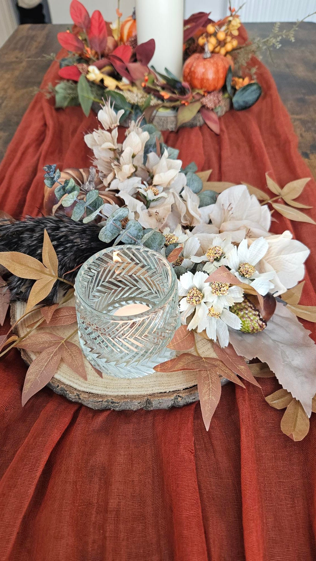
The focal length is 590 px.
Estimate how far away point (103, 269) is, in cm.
51.6
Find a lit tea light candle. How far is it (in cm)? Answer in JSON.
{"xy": [131, 309], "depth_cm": 51.7}
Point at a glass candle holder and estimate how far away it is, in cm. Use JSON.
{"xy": [126, 310], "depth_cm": 51.6}
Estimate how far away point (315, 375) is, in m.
0.486
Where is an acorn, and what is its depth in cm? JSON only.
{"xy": [254, 312], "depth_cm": 50.3}
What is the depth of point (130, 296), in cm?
54.4
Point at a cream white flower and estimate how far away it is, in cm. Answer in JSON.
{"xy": [284, 261], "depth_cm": 50.9}
